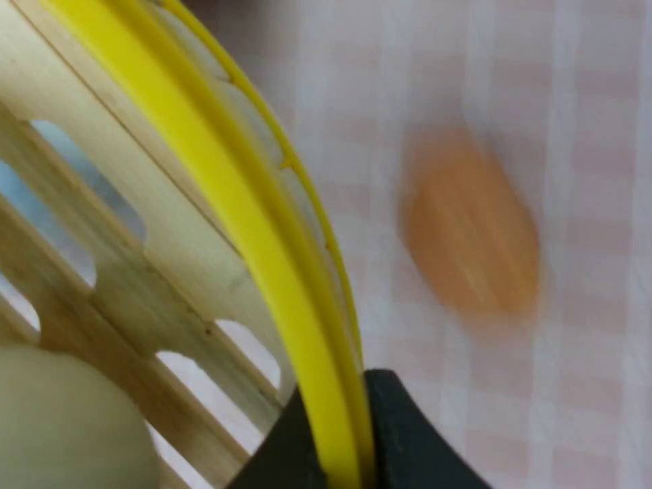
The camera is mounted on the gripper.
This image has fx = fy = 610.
Prompt: Find the depth of the surface at x=466, y=183.
Response: 31.4 cm or so.

Prompt: Along the viewing direction, how far away is the surface at x=462, y=210?
Response: 31.0 cm from the camera.

Prompt: How far into the scene is the surface at x=603, y=61, counting from the camera?
Response: Close to 35.9 cm.

Prompt: Checking: how far is the surface at x=356, y=47 from my camera right now?
Response: I'd estimate 37.3 cm.

Prompt: How far does the camera sit from the surface at x=572, y=299?
Response: I'd say 34.9 cm.

Prompt: What's the distance from my viewpoint to the surface at x=299, y=38?
Response: 37.7 cm or so.

Prompt: What's the range from the camera to the surface at x=436, y=413?
Response: That's 35.0 cm.

